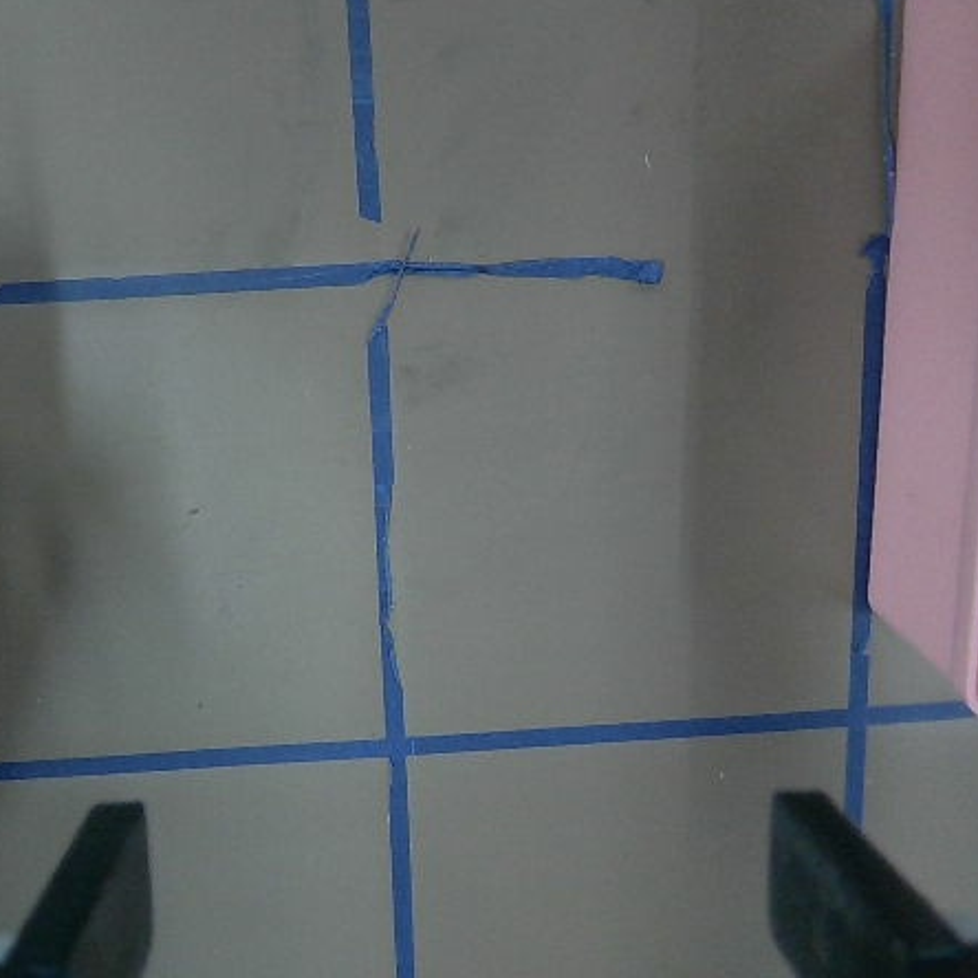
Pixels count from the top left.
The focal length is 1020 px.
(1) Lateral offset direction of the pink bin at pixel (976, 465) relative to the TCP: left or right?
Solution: Right
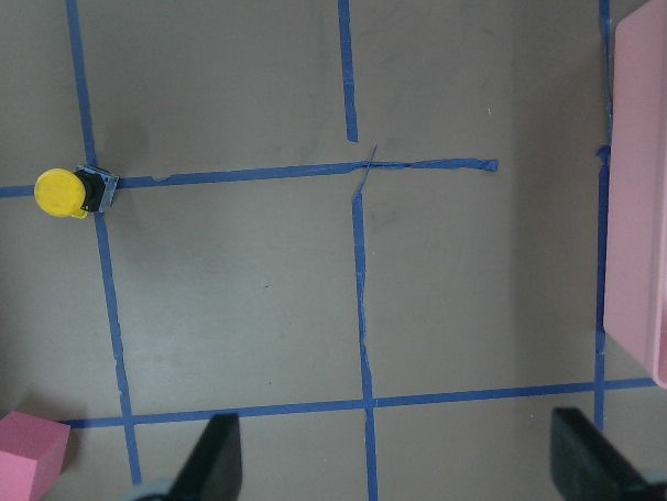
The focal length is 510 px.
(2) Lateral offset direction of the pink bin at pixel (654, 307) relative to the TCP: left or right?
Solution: Right
